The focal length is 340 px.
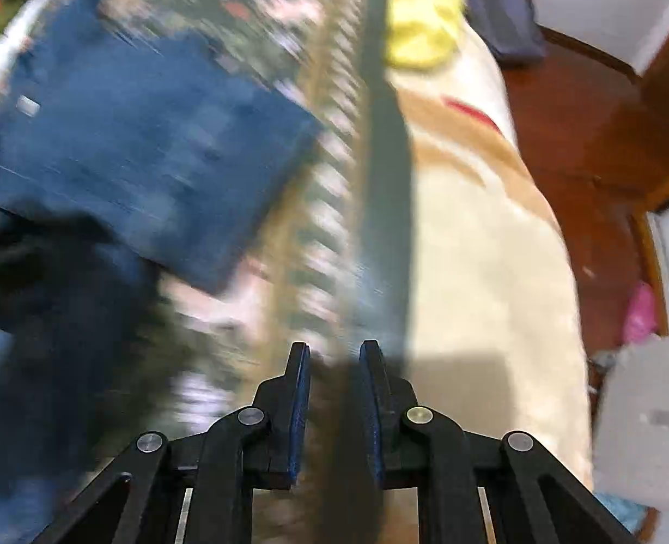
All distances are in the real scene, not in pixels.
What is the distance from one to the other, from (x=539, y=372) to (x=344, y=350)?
10.4 cm

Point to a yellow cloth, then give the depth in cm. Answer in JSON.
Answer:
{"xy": [418, 27], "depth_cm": 25.0}

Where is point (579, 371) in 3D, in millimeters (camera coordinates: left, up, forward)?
(-155, -65, 165)

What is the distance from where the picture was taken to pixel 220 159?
132 mm

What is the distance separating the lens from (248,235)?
15.5 centimetres

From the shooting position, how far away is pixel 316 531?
107mm

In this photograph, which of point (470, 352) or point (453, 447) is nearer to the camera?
point (453, 447)

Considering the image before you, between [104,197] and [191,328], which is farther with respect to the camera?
[191,328]

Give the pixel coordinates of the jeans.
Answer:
(151,152)

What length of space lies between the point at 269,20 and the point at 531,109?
1.073 meters

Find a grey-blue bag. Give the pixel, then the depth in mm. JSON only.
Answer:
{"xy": [505, 11], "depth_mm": 817}

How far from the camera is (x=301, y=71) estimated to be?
0.588ft

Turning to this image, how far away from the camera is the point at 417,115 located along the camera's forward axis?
0.195 meters

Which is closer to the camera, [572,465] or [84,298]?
[84,298]

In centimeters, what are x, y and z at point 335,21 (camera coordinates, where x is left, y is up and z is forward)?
(-0.1, 22.2, 23.8)

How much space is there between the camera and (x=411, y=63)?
0.265 metres

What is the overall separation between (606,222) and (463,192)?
1.013 meters

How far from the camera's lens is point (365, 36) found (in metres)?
0.240

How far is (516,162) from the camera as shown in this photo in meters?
0.215

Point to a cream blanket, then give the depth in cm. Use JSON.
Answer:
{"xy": [484, 245], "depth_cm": 15.6}

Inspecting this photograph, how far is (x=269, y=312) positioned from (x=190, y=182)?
66mm
